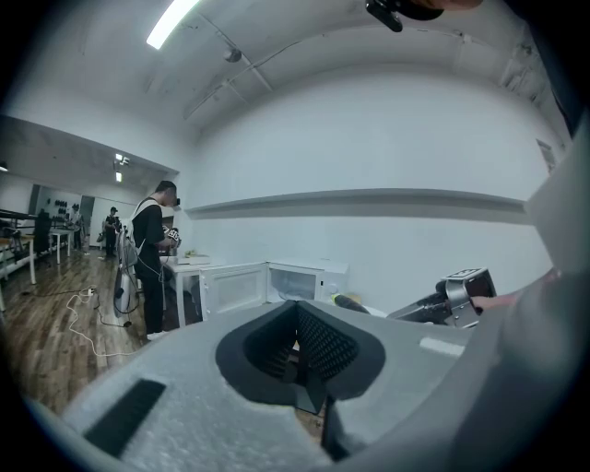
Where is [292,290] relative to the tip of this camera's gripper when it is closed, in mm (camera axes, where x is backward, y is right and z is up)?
(-789, -27, -329)

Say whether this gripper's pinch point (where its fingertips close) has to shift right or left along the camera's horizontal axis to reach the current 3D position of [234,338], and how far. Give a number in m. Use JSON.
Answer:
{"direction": "left", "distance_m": 0.038}

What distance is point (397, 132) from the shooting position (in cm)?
75.9

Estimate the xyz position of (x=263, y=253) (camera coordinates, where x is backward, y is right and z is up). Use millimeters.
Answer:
(-1343, -318, -185)

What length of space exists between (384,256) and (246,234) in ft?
4.304

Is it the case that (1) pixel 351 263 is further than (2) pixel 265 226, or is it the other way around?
(2) pixel 265 226

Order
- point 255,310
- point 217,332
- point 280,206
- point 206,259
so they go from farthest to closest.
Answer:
point 206,259 → point 280,206 → point 255,310 → point 217,332

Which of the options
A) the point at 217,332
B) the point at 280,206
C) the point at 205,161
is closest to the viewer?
the point at 217,332

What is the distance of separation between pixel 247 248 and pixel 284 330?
1.440m

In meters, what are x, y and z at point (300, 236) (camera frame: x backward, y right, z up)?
(-1.200, 0.040, -0.018)

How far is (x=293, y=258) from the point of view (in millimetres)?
1206

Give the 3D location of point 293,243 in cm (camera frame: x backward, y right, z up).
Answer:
(-121.8, -1.6, -8.4)

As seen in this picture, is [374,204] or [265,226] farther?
[265,226]

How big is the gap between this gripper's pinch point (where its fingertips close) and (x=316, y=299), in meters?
0.610

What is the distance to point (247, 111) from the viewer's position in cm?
148.6

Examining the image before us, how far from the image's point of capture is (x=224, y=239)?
63.18 inches

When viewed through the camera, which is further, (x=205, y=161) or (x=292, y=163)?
(x=205, y=161)

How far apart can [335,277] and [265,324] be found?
1.863ft

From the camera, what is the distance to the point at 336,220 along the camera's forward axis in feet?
3.550

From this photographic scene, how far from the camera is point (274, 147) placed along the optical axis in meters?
1.209

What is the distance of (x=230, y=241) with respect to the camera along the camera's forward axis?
155.8 centimetres

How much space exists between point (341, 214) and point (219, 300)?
99.0cm

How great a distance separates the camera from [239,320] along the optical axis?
0.075 meters

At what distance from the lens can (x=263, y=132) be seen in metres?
1.299

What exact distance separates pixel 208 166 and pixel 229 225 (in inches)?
38.86

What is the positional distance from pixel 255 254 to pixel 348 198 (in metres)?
1.021

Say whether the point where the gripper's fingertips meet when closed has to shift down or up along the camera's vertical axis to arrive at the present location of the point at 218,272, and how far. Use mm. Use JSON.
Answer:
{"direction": "down", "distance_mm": 107}
